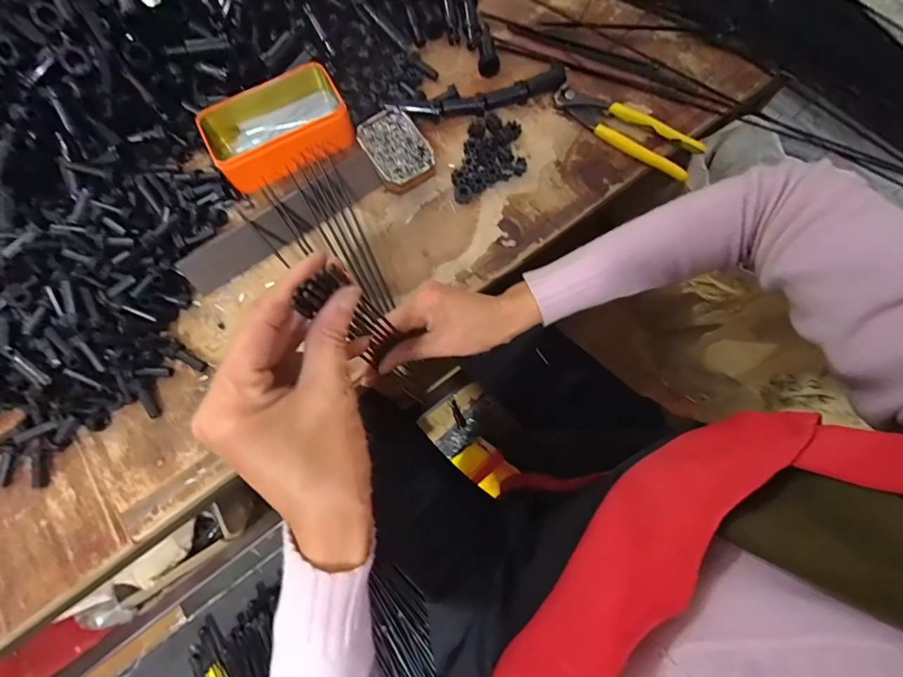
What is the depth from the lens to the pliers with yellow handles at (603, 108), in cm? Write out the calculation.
Edge pixels: (554, 102), (687, 171)
Actual size parallel to the image plane ≈ 16.2 cm
Size in pixels = √((687 - 554)² + (171 - 102)²) = 150 px
Focal length ≈ 430 px
Distance from the camera = focal length · actual size / size in pixels = 430 · 16.2 / 150 = 46.4 cm
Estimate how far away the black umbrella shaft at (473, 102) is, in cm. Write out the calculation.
Edge pixels: (406, 113), (566, 73)
Actual size parallel to the image plane ≈ 18.0 cm
Size in pixels = √((566 - 406)² + (113 - 73)²) = 165 px
Distance from the camera = focal length · actual size / size in pixels = 430 · 18.0 / 165 = 46.9 cm
